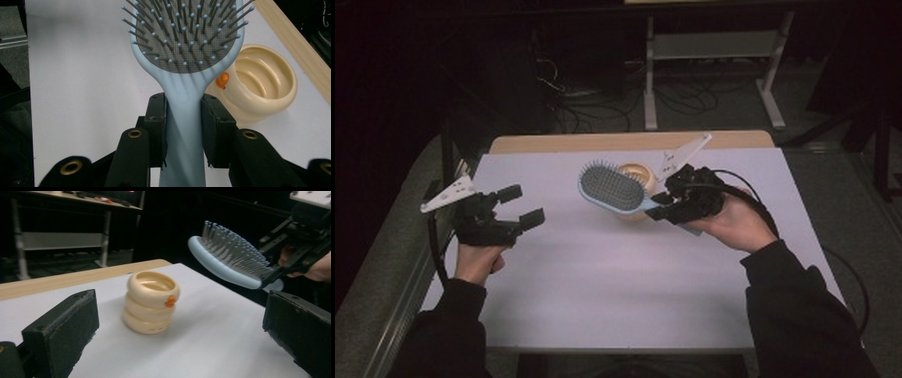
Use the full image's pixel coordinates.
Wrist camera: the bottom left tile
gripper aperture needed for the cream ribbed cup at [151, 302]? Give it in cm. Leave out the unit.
9.7
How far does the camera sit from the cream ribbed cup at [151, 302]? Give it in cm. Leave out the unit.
29.2
